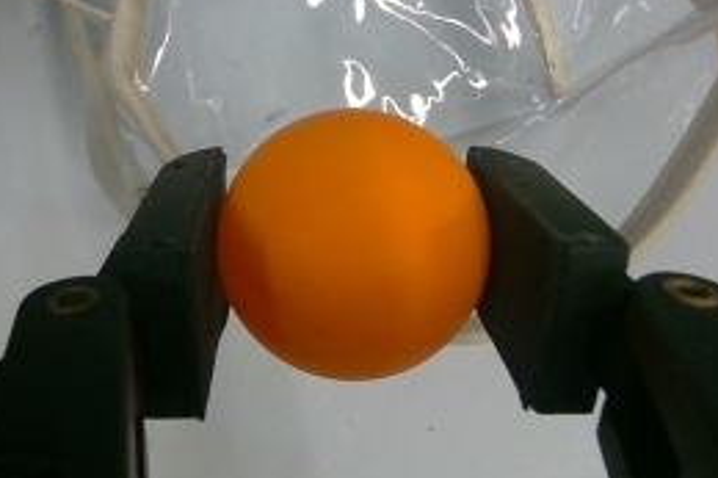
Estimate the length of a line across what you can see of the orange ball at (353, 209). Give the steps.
Physical size ~ 4.2 cm
Edge pixels: (353, 111), (353, 377)
Size in the image = 377 - 111 = 266 px
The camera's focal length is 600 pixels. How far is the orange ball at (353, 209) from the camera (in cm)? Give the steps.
Depth = focal length * physical size / size in the image = 600 * 4.2 / 266 = 9.5 cm
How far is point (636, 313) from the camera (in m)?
0.072
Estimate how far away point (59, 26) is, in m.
0.334
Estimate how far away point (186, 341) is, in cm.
7.9
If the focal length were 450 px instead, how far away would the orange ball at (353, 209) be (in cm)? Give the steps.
Depth = focal length * physical size / size in the image = 450 * 4.2 / 266 = 7.1 cm
